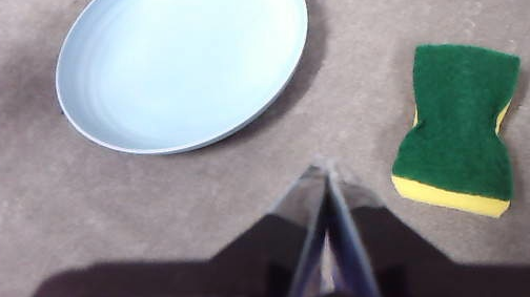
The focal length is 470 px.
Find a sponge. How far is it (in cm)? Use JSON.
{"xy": [457, 128], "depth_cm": 28.4}
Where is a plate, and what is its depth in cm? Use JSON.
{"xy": [184, 47], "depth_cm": 38.9}
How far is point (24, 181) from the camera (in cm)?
35.0
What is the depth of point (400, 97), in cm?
34.1
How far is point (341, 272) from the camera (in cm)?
10.4
